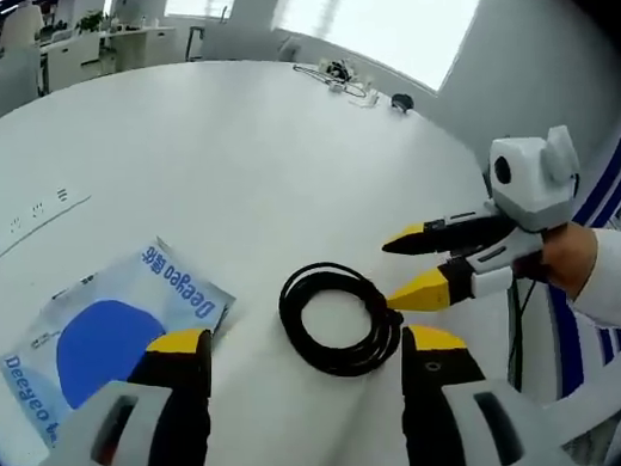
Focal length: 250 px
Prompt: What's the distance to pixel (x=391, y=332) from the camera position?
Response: Roughly 9 inches.

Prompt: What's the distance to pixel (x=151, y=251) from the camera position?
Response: Roughly 8 inches.

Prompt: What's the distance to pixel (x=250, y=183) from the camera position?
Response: Roughly 13 inches.

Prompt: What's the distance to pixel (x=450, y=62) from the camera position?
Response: Roughly 55 inches.

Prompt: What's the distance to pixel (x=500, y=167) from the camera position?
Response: Roughly 6 inches.

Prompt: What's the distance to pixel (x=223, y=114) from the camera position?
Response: Roughly 18 inches.

